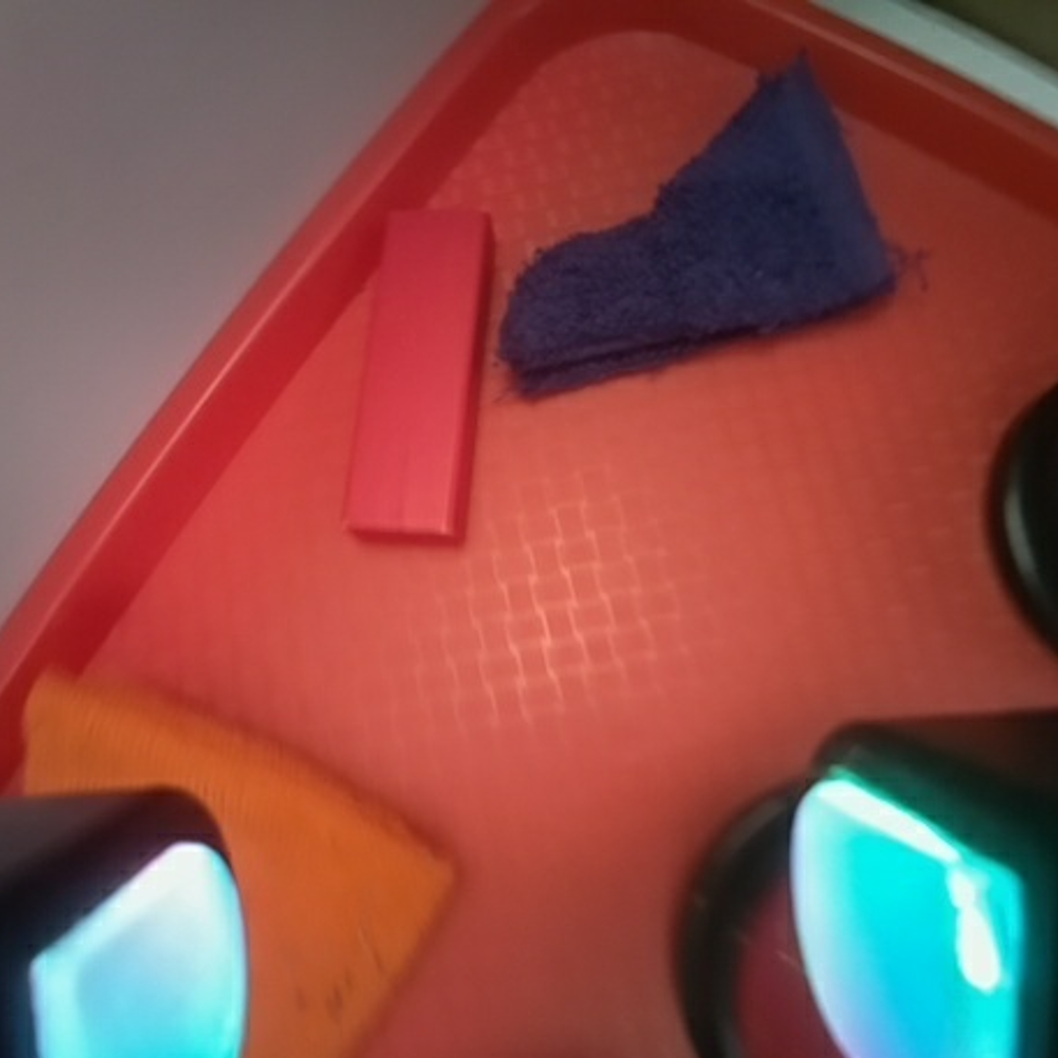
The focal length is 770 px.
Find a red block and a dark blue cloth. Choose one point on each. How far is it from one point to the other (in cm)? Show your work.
Red block: pixel (417, 403), depth ≈ 19.4 cm
Dark blue cloth: pixel (758, 241), depth ≈ 19.6 cm
Gap across the image ≈ 9.8 cm
Depth gap = 19.6 - 19.4 = 0.2 cm
Total distance = √(gap across the image² + depth gap²) = √(9.8² + 0.2²) = 9.8 cm
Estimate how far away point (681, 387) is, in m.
0.204
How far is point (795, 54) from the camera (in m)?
0.214
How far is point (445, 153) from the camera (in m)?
0.218
